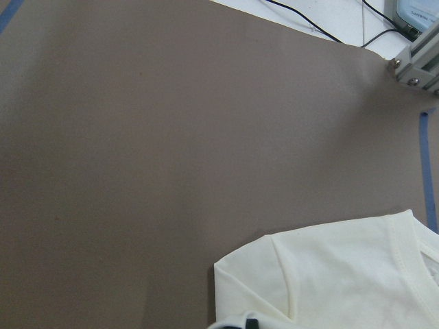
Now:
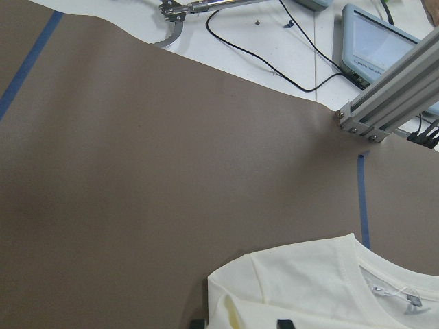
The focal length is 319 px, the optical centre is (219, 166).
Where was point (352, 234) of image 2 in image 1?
[409, 211]
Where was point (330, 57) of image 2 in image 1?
[382, 11]
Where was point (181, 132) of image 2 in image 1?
[189, 81]
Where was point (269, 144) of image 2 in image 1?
[302, 98]
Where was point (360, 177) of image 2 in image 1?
[423, 142]
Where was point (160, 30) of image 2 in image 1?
out of view
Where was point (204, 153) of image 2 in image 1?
[217, 107]
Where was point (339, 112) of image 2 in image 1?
[394, 60]
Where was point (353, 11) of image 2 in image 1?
out of view
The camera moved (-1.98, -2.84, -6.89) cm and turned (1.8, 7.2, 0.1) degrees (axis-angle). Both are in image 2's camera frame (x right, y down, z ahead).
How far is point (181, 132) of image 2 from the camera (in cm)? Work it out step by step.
Match in image 1: (189, 81)
Lens distortion: small
Corrected for the turn = (189, 81) rotated by (-1.8, -7.2, -0.1) degrees = (148, 90)
Shift in y = 90 − 132 = -42 px
Pixels from centre = 90 − 166 = -76 px
Depth = (focal length × move down − pixels from centre × move ahead) ÷ shift = (319 × (-2.84) − (-76) × (-6.89)) ÷ (-42) = (-905.96 − 523.64) ÷ (-42) = -1429.6 ÷ (-42) = 34.0 cm
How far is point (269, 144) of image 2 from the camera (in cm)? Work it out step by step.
Match in image 1: (302, 98)
Lens distortion: small
Corrected for the turn = (302, 98) rotated by (-1.8, -7.2, -0.1) degrees = (260, 110)
Shift in y = 110 − 144 = -34 px
Pixels from centre = 110 − 166 = -56 px
Depth = (focal length × move down − pixels from centre × move ahead) ÷ shift = (319 × (-2.84) − (-56) × (-6.89)) ÷ (-34) = (-905.96 − 385.84) ÷ (-34) = -1291.8 ÷ (-34) = 38.0 cm
